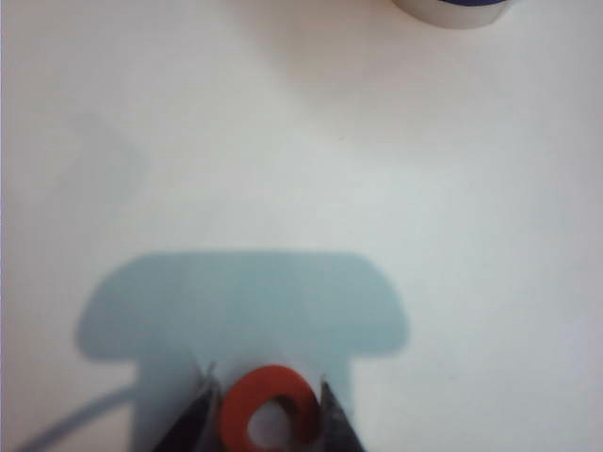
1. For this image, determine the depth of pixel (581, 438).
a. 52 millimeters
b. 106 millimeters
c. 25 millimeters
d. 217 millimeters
b. 106 millimeters
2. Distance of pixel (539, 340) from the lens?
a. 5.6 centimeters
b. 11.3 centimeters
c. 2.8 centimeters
b. 11.3 centimeters
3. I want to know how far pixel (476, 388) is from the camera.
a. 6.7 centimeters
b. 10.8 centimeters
b. 10.8 centimeters
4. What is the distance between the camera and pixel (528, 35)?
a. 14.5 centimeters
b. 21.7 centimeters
a. 14.5 centimeters
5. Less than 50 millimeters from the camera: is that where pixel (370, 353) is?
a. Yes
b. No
b. No
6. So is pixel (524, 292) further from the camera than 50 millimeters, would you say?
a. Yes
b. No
a. Yes
